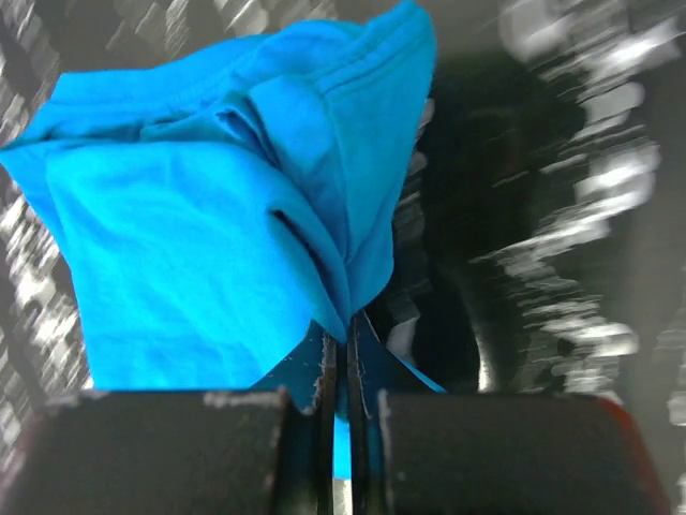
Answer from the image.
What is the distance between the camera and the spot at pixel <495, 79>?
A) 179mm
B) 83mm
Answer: A
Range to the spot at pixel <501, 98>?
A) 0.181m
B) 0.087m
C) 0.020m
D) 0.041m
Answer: A
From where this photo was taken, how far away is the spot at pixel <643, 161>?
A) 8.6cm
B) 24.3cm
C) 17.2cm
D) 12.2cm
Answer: C
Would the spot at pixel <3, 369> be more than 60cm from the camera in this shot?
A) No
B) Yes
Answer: A
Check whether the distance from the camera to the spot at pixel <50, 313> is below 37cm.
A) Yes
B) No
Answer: A
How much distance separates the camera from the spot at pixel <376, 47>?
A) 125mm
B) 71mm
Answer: A
